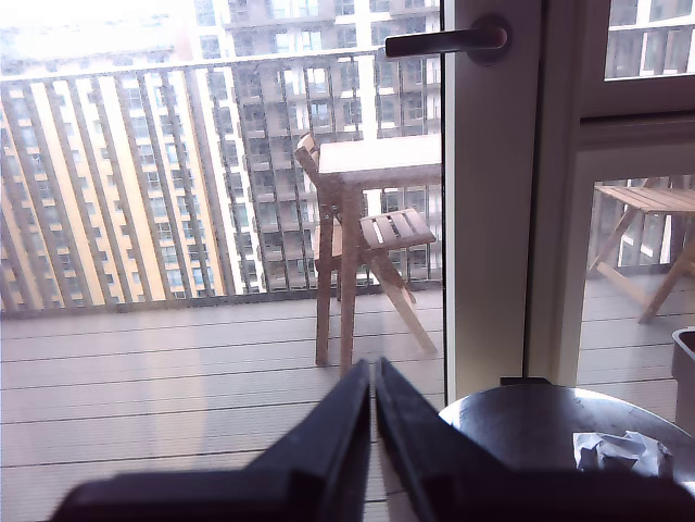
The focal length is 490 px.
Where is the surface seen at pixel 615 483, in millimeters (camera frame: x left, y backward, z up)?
(-29, -55, -24)

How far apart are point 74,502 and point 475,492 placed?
0.144 feet

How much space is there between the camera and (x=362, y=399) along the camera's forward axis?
0.108 metres

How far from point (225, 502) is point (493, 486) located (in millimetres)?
30

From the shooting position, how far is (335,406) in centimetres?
10.2

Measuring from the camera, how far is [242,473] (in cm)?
5.8

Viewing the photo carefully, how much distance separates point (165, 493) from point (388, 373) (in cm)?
7.1

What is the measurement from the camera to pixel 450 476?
0.060 m

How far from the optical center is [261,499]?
0.054 meters

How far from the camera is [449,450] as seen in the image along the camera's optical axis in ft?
0.276

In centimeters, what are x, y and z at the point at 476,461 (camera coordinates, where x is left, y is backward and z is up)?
(-1.9, -8.1, -3.1)

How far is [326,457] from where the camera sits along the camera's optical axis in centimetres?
8.3

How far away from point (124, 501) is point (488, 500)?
3.9cm

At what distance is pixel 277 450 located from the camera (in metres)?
0.086

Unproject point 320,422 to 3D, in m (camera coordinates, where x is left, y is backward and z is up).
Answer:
(0.008, -0.095, -0.029)

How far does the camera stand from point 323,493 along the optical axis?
0.233ft
